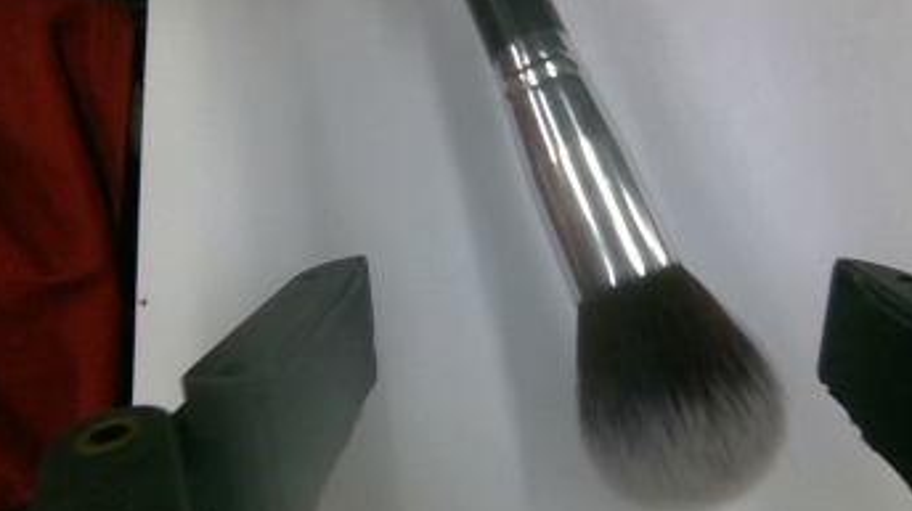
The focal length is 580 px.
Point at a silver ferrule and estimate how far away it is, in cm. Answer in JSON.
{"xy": [611, 244], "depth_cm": 9.8}
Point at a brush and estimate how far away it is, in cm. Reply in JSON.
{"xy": [680, 403], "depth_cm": 9.1}
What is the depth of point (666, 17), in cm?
18.5
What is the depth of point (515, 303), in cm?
16.9
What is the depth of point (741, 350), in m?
0.09
